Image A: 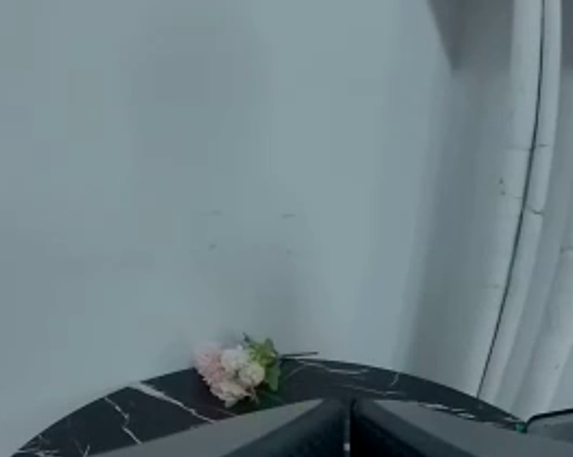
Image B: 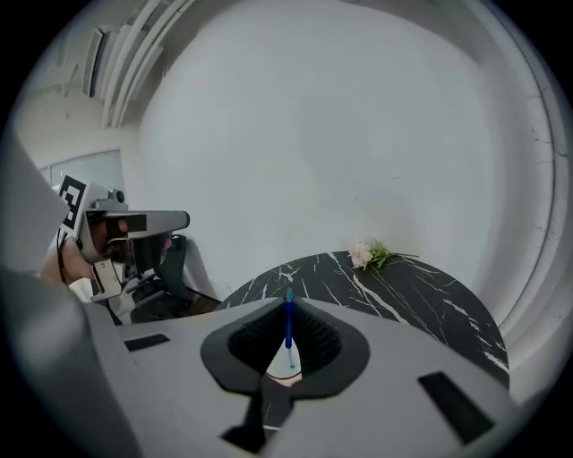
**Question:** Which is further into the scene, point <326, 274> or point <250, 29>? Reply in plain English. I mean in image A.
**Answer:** That would be point <326, 274>.

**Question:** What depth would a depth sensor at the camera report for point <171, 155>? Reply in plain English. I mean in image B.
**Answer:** 861 millimeters from the camera.

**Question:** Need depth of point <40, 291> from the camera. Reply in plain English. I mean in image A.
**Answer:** It's about 438 millimeters away.

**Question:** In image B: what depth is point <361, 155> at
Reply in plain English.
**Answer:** Maybe 438 millimeters.

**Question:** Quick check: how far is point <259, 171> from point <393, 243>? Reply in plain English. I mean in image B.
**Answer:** They're about 704 millimeters apart.

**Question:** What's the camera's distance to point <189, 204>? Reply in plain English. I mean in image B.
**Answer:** The depth is 958 millimeters.

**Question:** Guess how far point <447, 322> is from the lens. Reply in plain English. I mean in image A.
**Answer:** Somewhere near 1046 millimeters.

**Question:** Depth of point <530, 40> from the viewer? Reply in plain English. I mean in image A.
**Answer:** Maybe 639 millimeters.

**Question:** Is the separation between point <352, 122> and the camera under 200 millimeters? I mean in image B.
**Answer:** no

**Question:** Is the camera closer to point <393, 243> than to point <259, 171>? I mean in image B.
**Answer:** yes

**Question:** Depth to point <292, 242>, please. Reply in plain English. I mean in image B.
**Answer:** Roughly 694 millimeters.

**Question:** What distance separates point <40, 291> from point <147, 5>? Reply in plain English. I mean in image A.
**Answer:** Somewhere around 453 millimeters.

